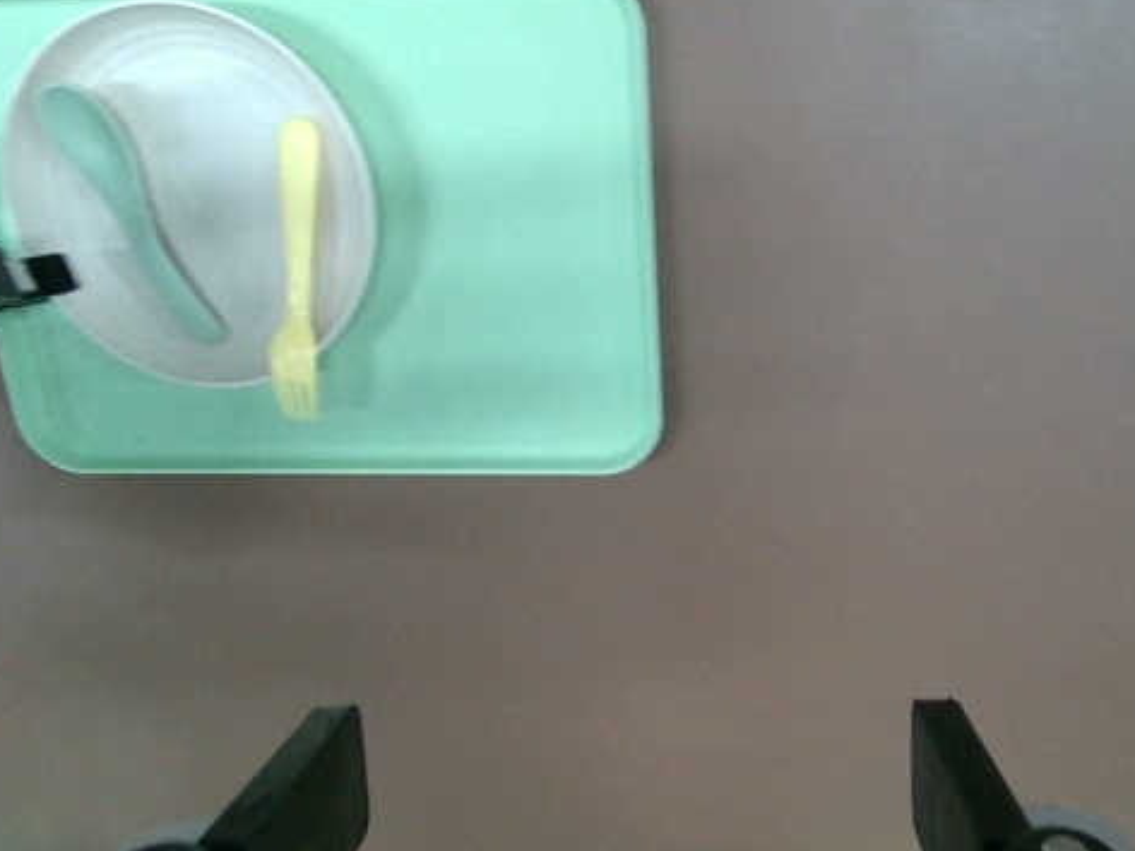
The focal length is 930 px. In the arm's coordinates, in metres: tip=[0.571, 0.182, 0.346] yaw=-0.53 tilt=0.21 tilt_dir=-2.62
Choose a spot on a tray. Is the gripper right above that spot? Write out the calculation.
Tray: pixel (489, 82)
Spot straight below the gripper: (742, 295)
Error right in the image ≈ -0.127 m
Error up in the image ≈ 0.110 m
Image right, in the arm's axes = (cos(yaw), sin(yaw)) = (cos(-0.53), sin(-0.53)) = (0.863, -0.506)
Image up, in the arm's axes = (-sin(yaw), cos(yaw)) = (0.506, 0.863)
Move = error right · image right + error up · image up = -0.127 · (0.863, -0.506) + 0.110 · (0.506, 0.863) = (-0.054, 0.159) m
Target = tip + move = (0.571, 0.182) + (-0.054, 0.159) = (0.517, 0.341) m
Distance to move = √((-0.054)² + 0.159²) = 0.168 m
Lined up (within 0.02 m)? 0.168 ≥ 0.02, so no
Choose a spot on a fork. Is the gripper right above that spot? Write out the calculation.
Fork: pixel (292, 354)
Spot straight below the gripper: (742, 295)
Error right in the image ≈ -0.238 m
Error up in the image ≈ -0.027 m
Image right, in the arm's axes = (cos(yaw), sin(yaw)) = (cos(-0.53), sin(-0.53)) = (0.863, -0.506)
Image up, in the arm's axes = (-sin(yaw), cos(yaw)) = (0.506, 0.863)
Move = error right · image right + error up · image up = -0.238 · (0.863, -0.506) + (-0.027) · (0.506, 0.863) = (-0.219, 0.097) m
Target = tip + move = (0.571, 0.182) + (-0.219, 0.097) = (0.352, 0.279) m
Distance to move = √((-0.219)² + 0.097²) = 0.240 m
Lined up (within 0.02 m)? 0.240 ≥ 0.02, so no
